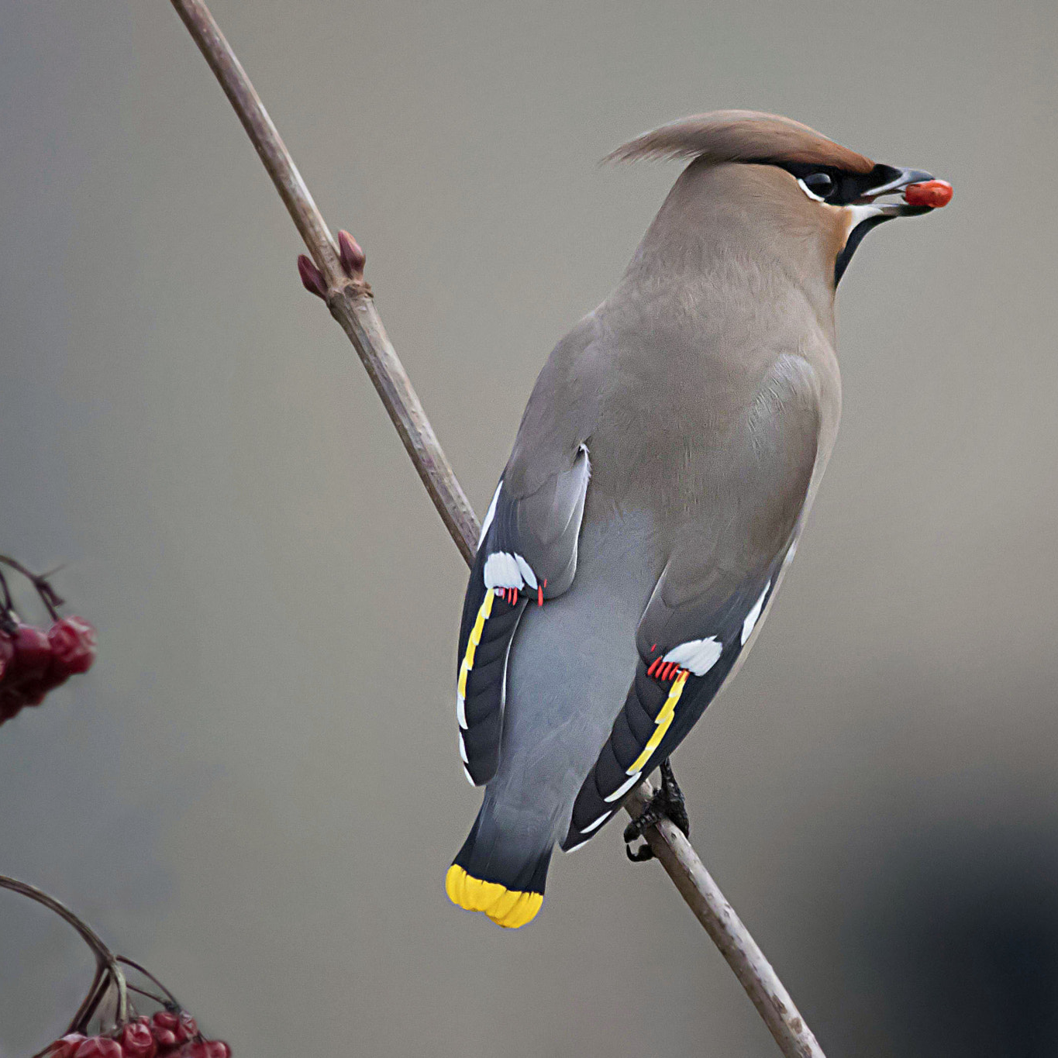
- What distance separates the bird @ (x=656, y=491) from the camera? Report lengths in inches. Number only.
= 16.6
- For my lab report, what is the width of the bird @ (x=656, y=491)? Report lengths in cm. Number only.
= 6.1
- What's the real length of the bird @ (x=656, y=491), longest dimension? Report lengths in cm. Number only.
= 17.5
